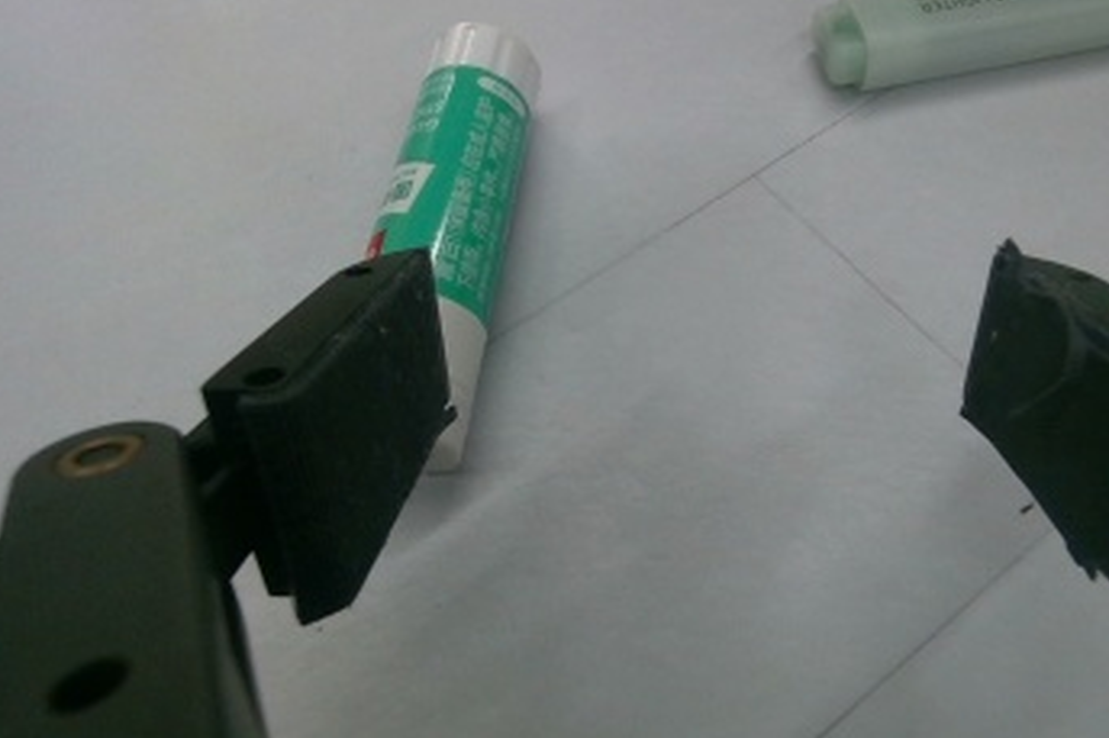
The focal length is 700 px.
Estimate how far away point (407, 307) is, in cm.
8.9
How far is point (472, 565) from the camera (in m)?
0.123
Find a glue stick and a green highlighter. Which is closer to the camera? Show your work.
Glue stick: at (449, 198), depth ≈ 13.2 cm
Green highlighter: at (910, 30), depth ≈ 15.7 cm
Depths: 13.2 < 15.7
Answer: glue stick
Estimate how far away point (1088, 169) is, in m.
0.153
